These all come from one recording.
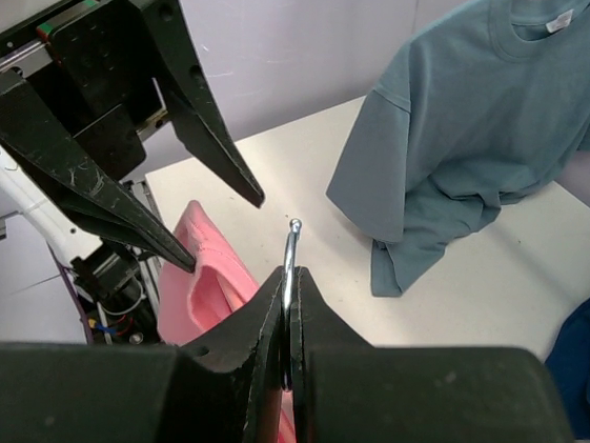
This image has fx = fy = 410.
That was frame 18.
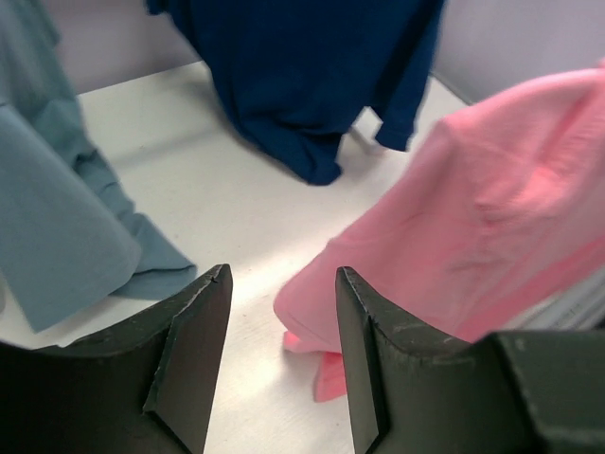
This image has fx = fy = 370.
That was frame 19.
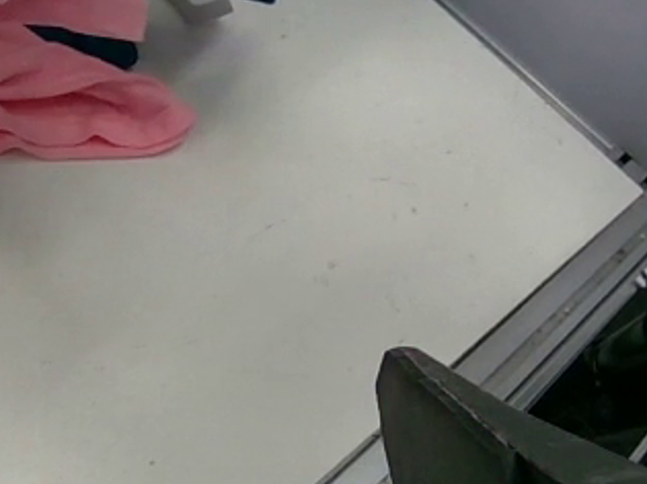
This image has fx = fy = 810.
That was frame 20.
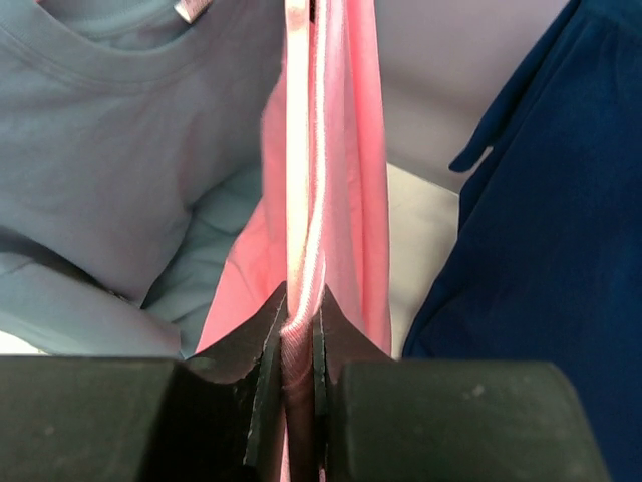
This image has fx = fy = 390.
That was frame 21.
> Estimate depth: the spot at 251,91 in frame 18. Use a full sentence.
The spot at 251,91 in frame 18 has a depth from the camera of 88.6 cm.
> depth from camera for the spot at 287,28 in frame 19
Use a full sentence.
From the look of it, the spot at 287,28 in frame 19 is 48.5 cm from the camera.
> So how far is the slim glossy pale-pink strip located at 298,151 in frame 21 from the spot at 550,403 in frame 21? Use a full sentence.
From the slim glossy pale-pink strip located at 298,151 in frame 21 to the spot at 550,403 in frame 21 it is 9.2 cm.
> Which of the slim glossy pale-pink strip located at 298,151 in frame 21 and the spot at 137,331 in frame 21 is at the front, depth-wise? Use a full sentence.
Between the slim glossy pale-pink strip located at 298,151 in frame 21 and the spot at 137,331 in frame 21, the one closer to the camera is the slim glossy pale-pink strip located at 298,151 in frame 21.
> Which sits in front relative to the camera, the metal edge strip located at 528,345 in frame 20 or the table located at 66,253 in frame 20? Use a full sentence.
Of the metal edge strip located at 528,345 in frame 20 and the table located at 66,253 in frame 20, the one in front from the camera's view is the table.
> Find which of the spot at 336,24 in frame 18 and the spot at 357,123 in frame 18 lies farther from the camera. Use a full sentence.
Of the spot at 336,24 in frame 18 and the spot at 357,123 in frame 18, the more remote from the camera is the spot at 336,24 in frame 18.
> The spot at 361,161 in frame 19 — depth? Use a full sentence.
The spot at 361,161 in frame 19 is at a depth of 63.1 cm.
